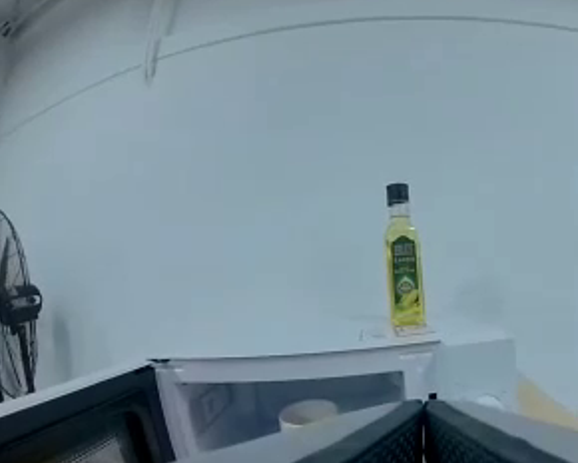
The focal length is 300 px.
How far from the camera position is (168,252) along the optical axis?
4.121 ft

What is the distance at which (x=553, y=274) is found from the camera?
0.75 metres

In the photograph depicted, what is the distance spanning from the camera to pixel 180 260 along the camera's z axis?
4.044 ft

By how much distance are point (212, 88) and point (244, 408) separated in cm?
121.1

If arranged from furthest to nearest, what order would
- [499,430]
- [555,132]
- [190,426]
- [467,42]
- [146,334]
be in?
[146,334] > [467,42] > [555,132] > [190,426] > [499,430]

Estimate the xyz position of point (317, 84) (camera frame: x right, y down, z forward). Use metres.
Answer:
(0.083, -0.569, 1.146)

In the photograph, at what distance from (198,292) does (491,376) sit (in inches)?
43.35

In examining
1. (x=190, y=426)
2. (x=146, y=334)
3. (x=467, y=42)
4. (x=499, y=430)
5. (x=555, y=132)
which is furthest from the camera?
(x=146, y=334)

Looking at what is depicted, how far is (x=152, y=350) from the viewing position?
1250mm

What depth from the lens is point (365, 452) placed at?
2.53 inches

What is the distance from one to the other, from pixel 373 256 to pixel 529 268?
556mm

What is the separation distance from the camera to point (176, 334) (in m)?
1.21

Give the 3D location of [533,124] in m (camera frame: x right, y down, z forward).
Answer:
(0.869, -0.439, 0.847)

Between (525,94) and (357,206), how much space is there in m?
0.81

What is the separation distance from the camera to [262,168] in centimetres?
116.3

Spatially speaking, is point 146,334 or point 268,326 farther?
point 146,334

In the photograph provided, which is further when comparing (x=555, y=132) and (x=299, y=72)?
(x=299, y=72)

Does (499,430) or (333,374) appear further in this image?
(333,374)

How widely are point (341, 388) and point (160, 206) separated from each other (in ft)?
3.42

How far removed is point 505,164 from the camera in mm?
866

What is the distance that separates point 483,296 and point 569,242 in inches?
15.58

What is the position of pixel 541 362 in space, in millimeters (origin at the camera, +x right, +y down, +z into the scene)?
(831, 466, 725)

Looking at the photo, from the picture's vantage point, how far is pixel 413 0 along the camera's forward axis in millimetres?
1087
